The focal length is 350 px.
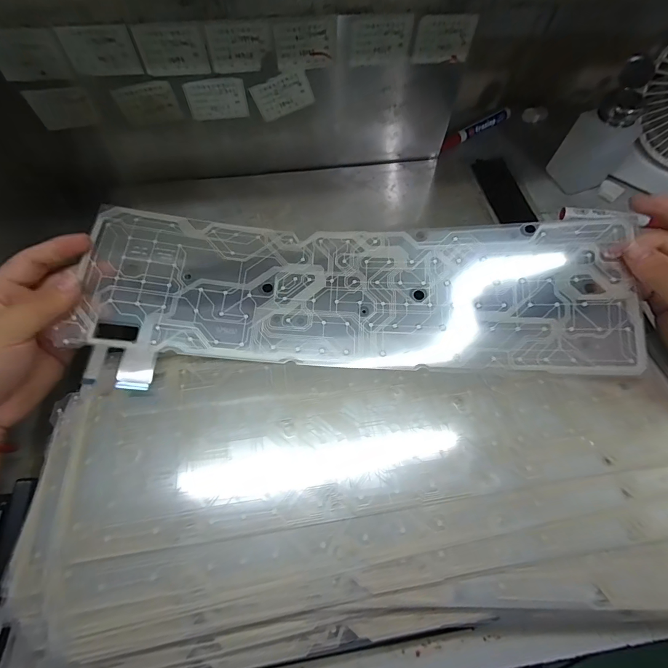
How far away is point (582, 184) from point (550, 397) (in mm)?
346

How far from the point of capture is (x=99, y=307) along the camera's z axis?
26.6 cm

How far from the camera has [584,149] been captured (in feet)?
1.397

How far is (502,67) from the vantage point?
1.739 ft

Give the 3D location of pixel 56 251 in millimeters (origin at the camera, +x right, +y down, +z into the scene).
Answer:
(-208, -62, 266)

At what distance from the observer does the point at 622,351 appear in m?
0.262

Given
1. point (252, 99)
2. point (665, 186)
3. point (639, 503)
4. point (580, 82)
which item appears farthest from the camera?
point (580, 82)

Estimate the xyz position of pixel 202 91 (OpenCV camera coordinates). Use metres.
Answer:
(-0.135, -0.249, 0.363)

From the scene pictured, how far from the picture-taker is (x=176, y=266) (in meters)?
0.287

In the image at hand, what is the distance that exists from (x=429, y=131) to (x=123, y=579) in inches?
20.02

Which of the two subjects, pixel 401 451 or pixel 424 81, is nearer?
pixel 401 451

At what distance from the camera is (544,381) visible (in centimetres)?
26.9

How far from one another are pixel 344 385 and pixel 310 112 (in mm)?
319

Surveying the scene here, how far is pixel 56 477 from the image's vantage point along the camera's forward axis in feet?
0.764

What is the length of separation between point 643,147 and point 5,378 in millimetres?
672

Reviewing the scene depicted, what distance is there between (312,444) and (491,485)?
120mm

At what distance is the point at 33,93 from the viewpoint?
347 millimetres

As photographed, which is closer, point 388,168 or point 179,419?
point 179,419

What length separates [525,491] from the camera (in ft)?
0.758

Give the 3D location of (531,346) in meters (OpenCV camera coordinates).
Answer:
(0.152, 0.010, 0.272)

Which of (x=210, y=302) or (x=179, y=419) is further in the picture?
(x=210, y=302)

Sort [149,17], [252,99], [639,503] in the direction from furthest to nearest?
[252,99] > [639,503] > [149,17]

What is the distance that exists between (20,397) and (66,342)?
56 millimetres
